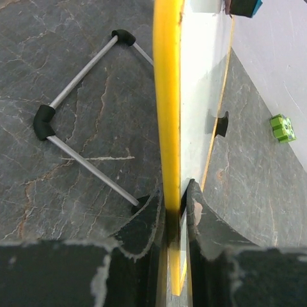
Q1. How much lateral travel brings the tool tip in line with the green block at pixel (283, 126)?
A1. Right by 19.7 cm.

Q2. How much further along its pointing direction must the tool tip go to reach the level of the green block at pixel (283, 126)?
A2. Approximately 28.8 cm.

